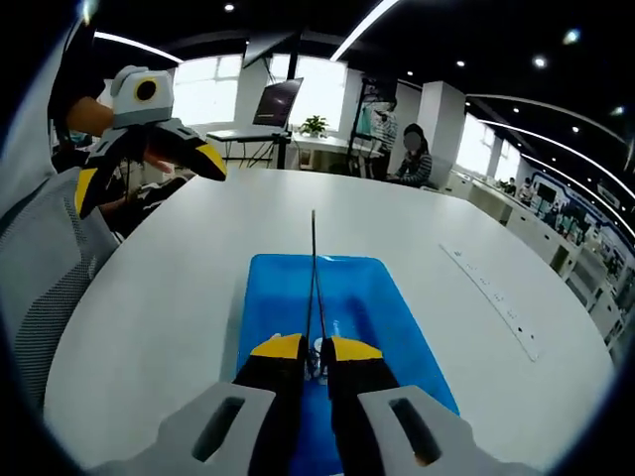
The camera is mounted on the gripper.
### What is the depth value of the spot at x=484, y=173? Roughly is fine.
4.15 meters.

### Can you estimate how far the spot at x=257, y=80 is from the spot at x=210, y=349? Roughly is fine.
4.69 meters.

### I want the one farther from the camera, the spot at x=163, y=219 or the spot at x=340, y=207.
The spot at x=340, y=207.

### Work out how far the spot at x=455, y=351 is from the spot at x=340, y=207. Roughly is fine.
0.36 meters.

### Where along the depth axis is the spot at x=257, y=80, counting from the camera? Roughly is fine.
3.19 meters.

